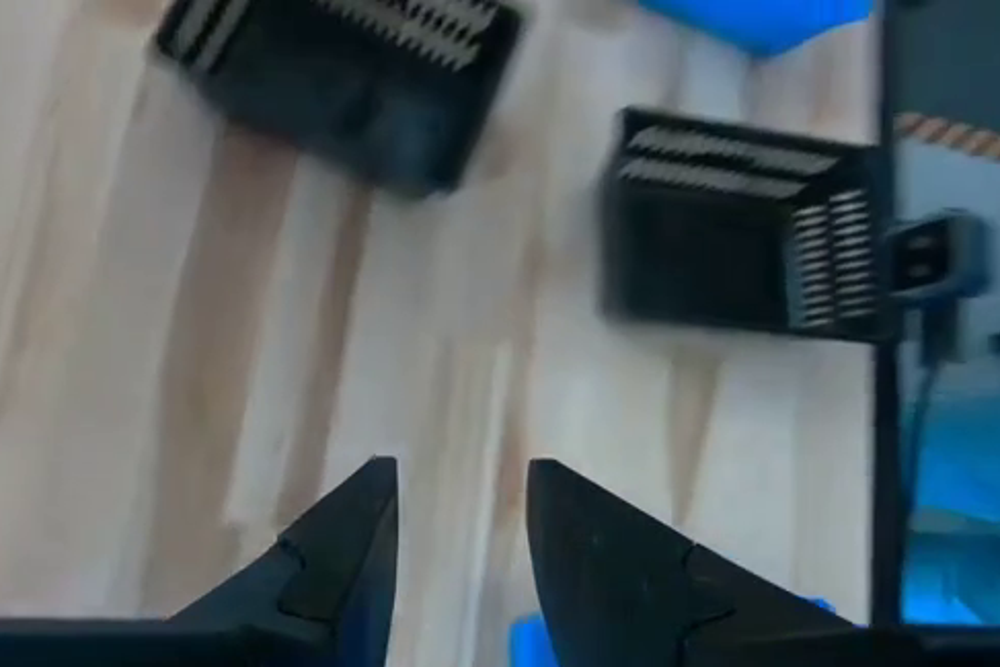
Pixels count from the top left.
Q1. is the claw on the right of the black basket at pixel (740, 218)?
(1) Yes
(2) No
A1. (2) No

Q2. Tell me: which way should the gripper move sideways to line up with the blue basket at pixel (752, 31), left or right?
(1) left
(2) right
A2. (2) right

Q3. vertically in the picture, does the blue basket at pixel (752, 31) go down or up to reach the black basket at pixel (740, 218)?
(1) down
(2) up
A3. (1) down

